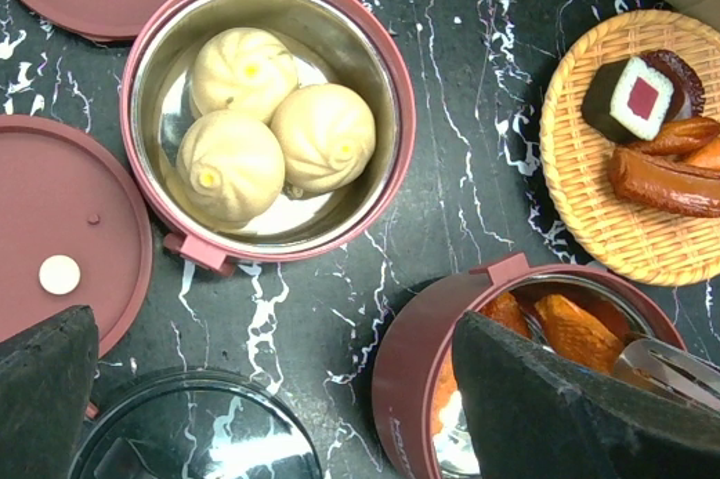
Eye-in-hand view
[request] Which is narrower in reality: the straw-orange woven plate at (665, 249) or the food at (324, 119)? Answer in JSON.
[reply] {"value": "food"}
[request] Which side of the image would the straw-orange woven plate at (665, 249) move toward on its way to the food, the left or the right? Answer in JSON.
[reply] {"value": "left"}
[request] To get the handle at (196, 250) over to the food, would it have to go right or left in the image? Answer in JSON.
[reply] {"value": "right"}
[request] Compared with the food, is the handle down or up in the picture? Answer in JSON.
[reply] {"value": "down"}
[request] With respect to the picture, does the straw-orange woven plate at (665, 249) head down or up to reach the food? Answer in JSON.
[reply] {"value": "up"}
